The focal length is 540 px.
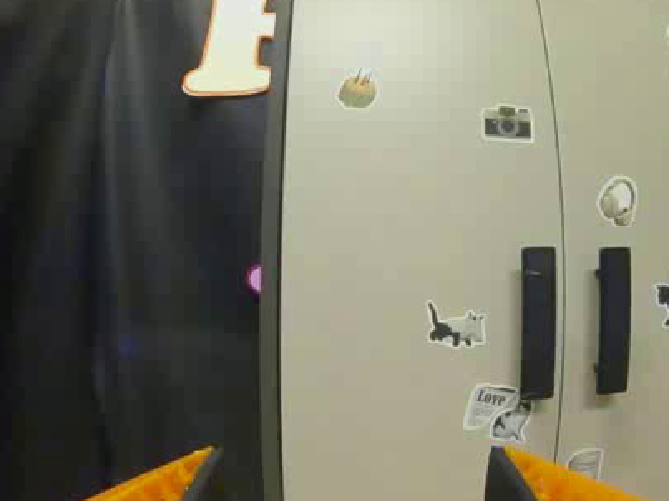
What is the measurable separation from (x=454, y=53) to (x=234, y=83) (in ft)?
1.753

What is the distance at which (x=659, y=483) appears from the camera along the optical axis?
1.385 feet

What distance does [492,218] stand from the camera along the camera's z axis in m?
0.438

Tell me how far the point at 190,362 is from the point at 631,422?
2.319ft

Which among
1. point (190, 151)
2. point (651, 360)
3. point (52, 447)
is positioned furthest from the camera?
point (190, 151)

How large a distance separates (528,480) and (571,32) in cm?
48.7

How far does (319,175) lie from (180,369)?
60.1cm

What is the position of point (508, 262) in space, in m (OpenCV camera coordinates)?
(0.148, 0.013, 0.435)

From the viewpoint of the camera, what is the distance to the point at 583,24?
0.446 metres

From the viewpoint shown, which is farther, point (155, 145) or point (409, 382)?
point (155, 145)

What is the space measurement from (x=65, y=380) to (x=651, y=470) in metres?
0.850

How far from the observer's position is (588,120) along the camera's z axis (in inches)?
17.31

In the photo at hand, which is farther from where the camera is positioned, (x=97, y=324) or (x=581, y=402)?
(x=97, y=324)

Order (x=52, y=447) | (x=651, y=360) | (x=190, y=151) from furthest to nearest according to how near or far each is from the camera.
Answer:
1. (x=190, y=151)
2. (x=52, y=447)
3. (x=651, y=360)

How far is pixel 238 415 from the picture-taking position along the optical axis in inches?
34.84

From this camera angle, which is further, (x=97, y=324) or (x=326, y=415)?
(x=97, y=324)

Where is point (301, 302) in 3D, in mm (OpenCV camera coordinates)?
(-28, 50, 441)

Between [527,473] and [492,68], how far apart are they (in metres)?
0.424

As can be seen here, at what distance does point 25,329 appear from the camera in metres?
0.693

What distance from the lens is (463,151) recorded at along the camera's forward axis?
1.456 feet

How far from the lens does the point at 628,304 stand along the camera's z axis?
41.1 centimetres

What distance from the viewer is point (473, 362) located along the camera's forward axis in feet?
1.417

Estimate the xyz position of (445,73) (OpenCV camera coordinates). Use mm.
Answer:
(101, -182, 450)
